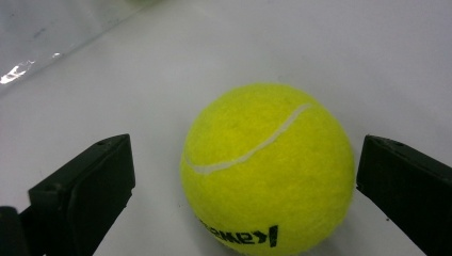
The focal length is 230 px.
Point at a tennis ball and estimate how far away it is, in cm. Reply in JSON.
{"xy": [267, 170], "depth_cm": 6.4}
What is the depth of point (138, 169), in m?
0.135
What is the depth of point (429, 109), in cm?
12.7
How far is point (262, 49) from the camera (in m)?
0.153
